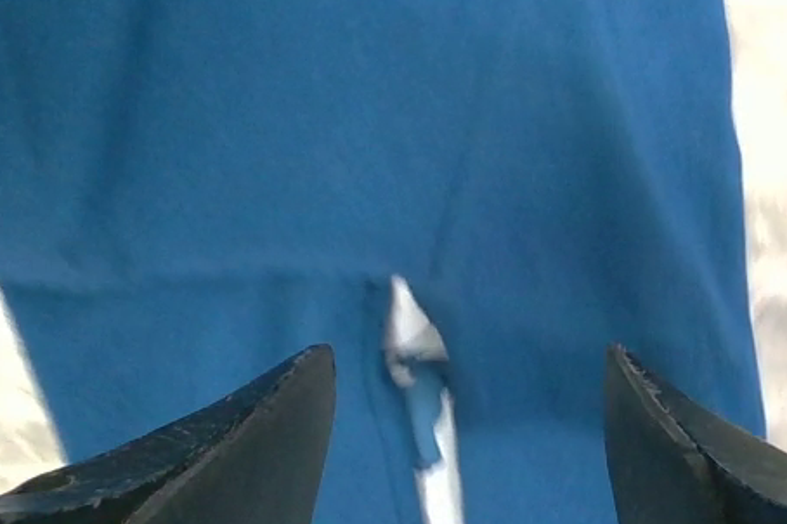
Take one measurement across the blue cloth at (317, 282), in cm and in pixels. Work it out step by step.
Real size ≈ 21.0 cm
Endpoints: (0, 282), (746, 282)
Size in pixels = 746 - 0 = 746 px
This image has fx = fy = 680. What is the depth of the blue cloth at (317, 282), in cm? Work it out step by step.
Distance = focal length × real size / size in pixels = 680 × 21.0 / 746 = 19.1 cm
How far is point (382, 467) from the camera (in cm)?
20.2
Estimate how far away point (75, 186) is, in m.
0.180
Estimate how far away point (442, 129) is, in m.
0.183
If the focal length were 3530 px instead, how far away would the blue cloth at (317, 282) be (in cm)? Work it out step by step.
Distance = focal length × real size / size in pixels = 3530 × 21.0 / 746 = 99.4 cm
